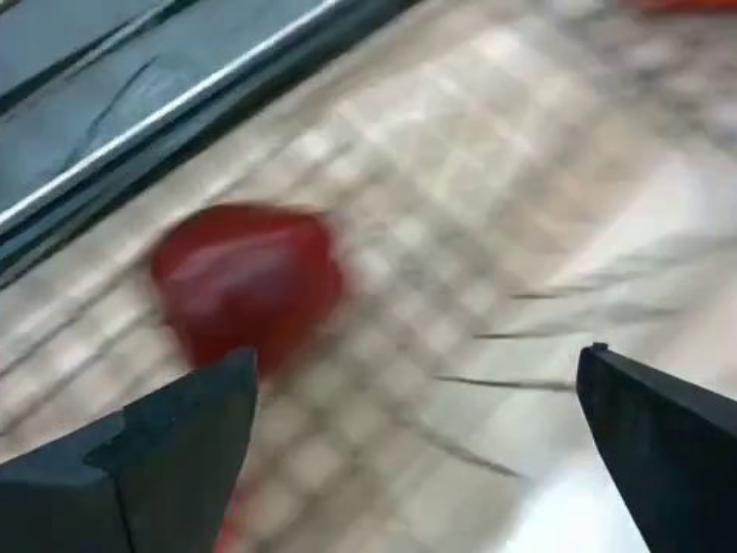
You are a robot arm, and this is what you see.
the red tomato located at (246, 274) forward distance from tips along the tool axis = 3.3in
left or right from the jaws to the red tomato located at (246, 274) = Left
